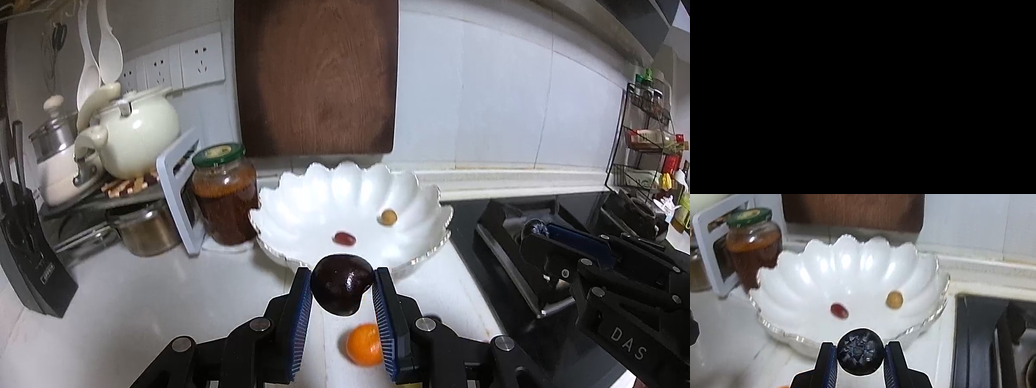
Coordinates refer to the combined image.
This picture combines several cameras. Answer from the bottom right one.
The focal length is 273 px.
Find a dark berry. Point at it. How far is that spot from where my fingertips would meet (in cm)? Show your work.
Where the fingertips would meet: at (861, 351), depth ≈ 12.9 cm
Dark berry: at (861, 357), depth ≈ 11.8 cm
Ahead = object depth − fingertip depth = 11.8 − 12.9 = -1.1 cm
Right of the fingertips ≈ 0.0 cm
Down from the fingertips ≈ 0.0 cm
Total distance = √(ahead² + right² + down²) = √((-1.1)² + 0.0² + 0.0²) = 1.1 cm
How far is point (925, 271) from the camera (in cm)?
43.3
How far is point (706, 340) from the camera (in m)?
0.375
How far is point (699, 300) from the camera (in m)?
0.476
